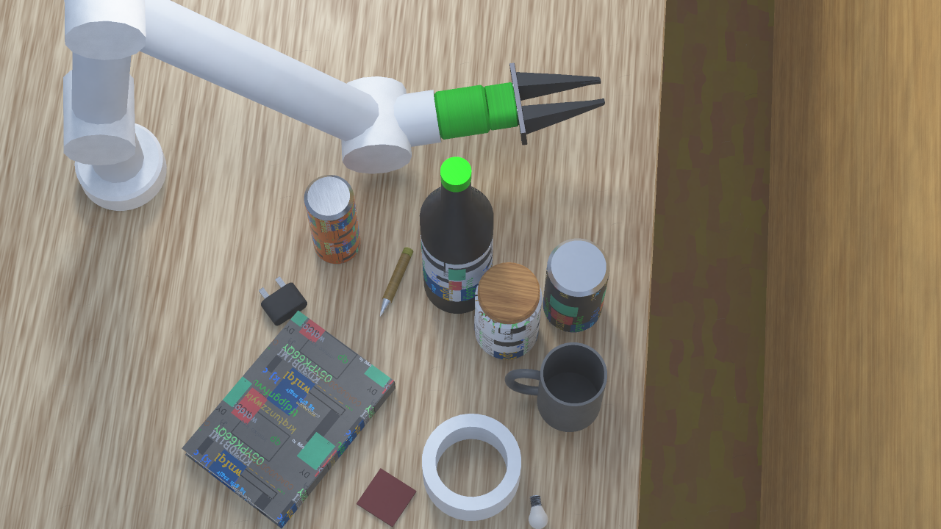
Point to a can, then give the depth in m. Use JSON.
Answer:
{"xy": [332, 219], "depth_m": 1.889}

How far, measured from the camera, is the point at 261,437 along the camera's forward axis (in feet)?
6.27

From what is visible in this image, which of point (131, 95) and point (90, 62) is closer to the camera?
point (90, 62)

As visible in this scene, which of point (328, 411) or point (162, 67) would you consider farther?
point (162, 67)

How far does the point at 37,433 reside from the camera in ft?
6.36

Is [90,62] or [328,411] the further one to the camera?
[328,411]

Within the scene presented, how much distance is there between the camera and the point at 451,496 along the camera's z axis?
6.118 feet

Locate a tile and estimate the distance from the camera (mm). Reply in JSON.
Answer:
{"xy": [386, 497], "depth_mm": 1909}

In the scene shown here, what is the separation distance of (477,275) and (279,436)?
0.27m

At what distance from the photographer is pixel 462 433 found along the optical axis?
6.270 feet

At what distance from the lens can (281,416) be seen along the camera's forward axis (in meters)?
1.92

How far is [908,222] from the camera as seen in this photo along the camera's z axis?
185.9 cm

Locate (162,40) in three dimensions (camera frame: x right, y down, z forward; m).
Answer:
(-0.296, -0.215, 1.724)

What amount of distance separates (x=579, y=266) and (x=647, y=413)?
988 mm

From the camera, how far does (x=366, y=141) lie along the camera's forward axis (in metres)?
1.93

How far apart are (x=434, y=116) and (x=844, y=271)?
23.23 inches

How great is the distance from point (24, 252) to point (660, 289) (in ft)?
3.94

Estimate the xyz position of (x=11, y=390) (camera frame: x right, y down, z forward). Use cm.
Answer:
(-50.2, 13.8, 195.7)

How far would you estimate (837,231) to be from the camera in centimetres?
227.8
